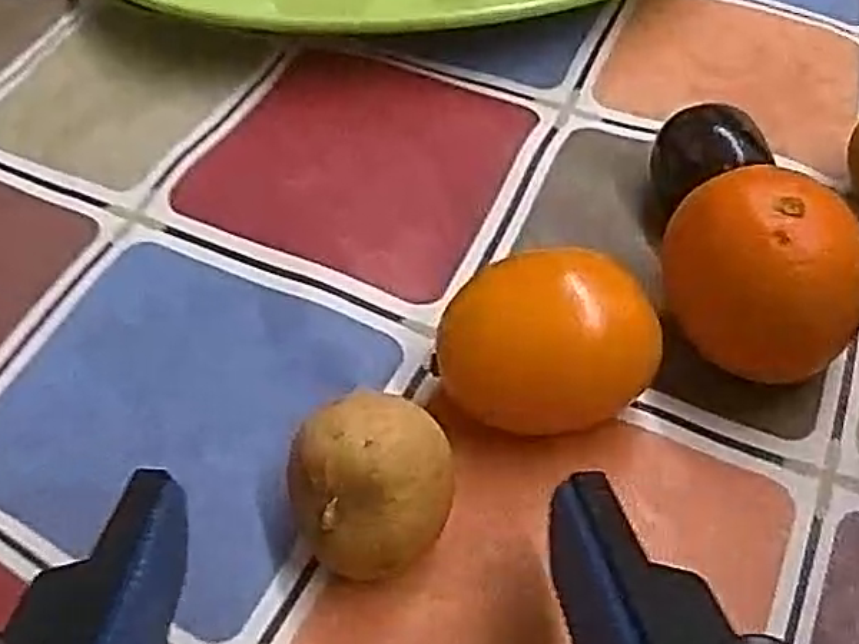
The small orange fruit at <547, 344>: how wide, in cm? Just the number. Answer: 3.7
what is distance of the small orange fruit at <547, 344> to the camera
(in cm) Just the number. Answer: 13.5
